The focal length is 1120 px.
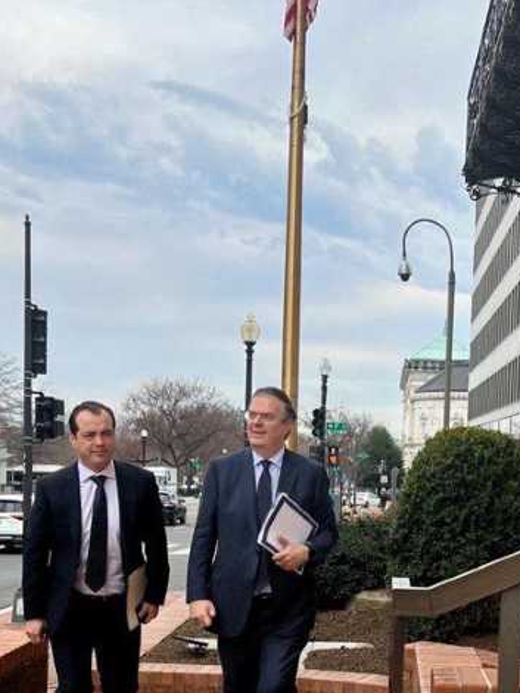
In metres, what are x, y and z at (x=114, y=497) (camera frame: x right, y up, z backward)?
(-0.64, -0.67, -4.94)

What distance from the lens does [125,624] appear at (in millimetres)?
4915

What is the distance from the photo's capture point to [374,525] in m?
16.6

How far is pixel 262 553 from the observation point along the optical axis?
462 cm

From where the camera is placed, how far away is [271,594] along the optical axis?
4612 mm

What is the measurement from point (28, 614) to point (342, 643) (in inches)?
268

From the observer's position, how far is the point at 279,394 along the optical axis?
194 inches

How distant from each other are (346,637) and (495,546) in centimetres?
192

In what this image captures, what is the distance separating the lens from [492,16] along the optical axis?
1461 centimetres

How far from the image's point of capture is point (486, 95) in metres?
15.7

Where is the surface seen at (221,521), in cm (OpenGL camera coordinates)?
(-16, -74, -474)

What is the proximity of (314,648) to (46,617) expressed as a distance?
249 inches

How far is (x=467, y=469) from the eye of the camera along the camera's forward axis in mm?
12372

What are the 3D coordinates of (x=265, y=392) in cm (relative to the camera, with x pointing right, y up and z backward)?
(3, -21, -484)

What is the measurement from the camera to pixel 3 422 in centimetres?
7993
